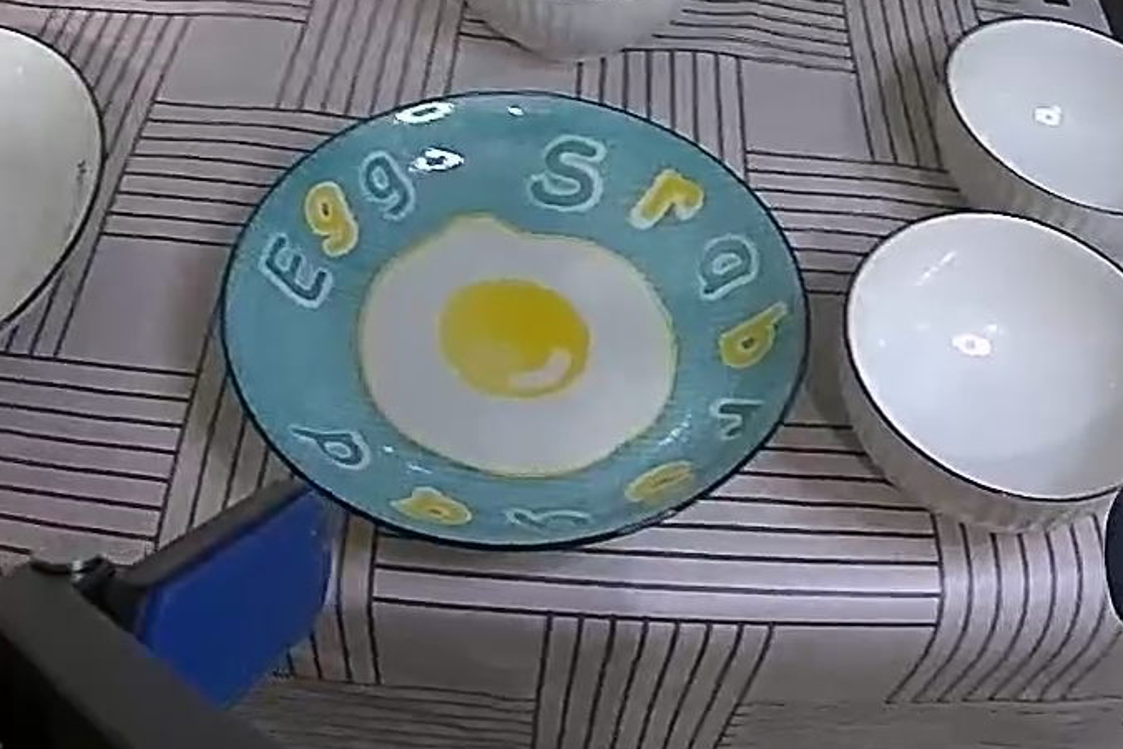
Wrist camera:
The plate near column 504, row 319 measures 7.8 in across.
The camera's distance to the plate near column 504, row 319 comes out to 16.8 in.
